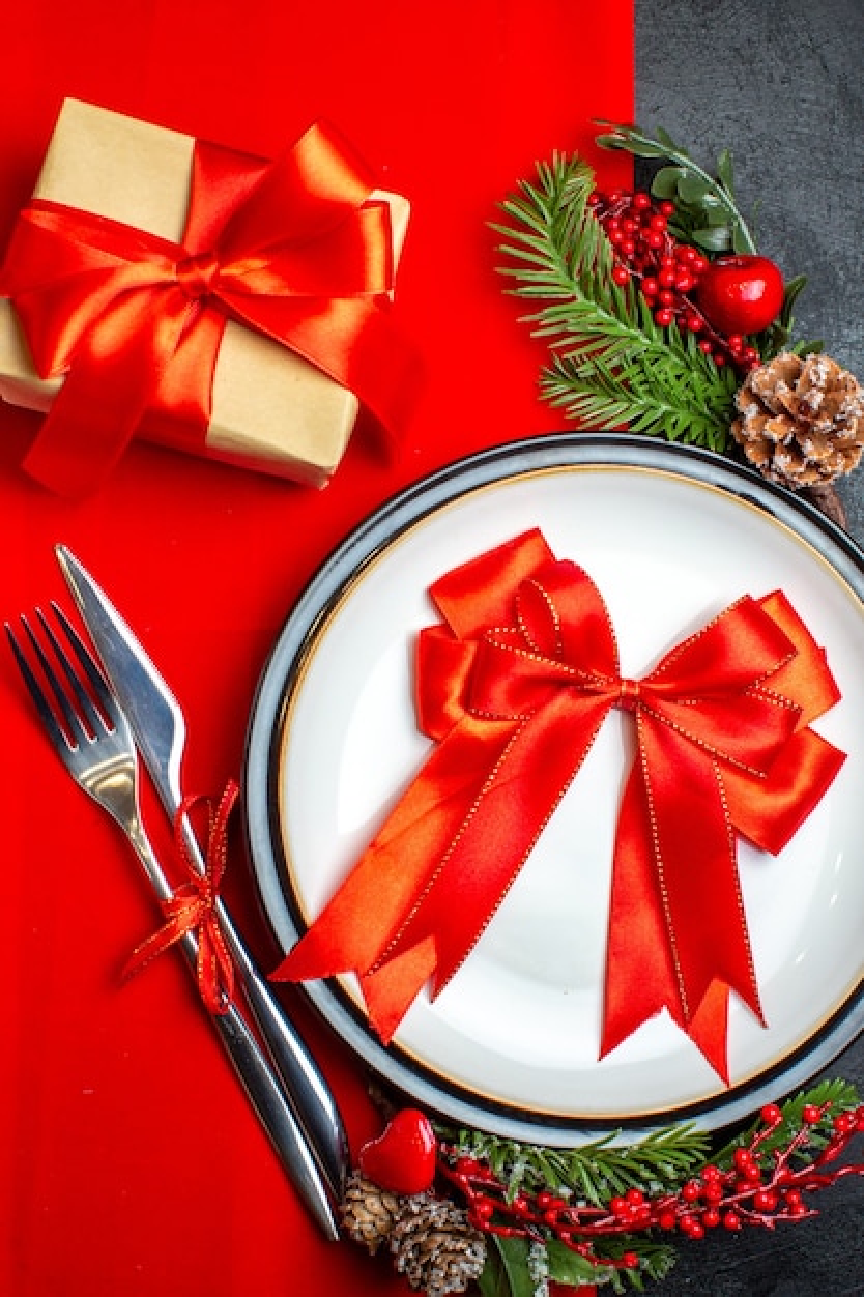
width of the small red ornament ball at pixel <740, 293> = 29 millimeters
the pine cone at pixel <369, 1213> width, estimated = 24 millimeters
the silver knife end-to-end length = 221 millimeters
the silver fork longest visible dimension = 220 millimeters
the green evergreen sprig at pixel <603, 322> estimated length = 108 millimeters
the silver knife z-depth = 735 millimeters
